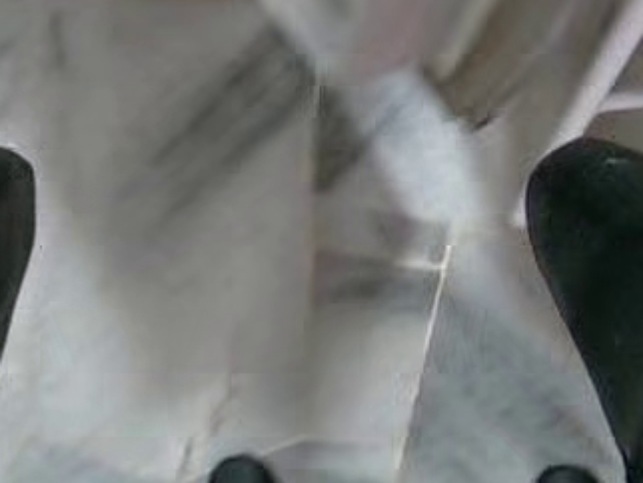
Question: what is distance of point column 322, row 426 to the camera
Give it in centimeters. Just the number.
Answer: 73.8

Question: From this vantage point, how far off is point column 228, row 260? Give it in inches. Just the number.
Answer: 30.2

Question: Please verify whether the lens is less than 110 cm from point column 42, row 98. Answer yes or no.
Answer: yes

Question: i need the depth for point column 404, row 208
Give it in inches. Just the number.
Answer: 31.2

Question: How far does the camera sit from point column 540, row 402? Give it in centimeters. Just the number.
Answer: 75.7

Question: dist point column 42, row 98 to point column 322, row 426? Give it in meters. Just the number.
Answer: 0.422

